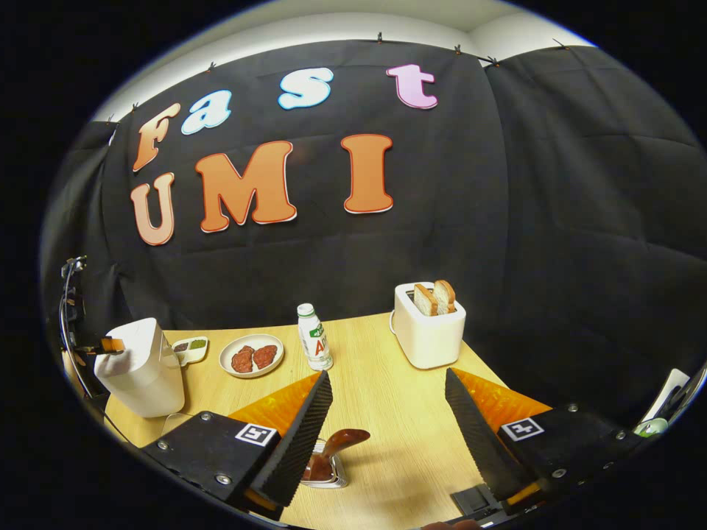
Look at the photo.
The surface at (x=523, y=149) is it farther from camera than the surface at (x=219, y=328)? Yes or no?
no

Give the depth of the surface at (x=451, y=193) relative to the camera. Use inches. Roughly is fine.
Somewhere near 28 inches.

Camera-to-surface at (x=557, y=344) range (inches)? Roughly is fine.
Looks like 21 inches.

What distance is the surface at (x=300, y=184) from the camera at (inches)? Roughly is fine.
It's roughly 27 inches from the lens.

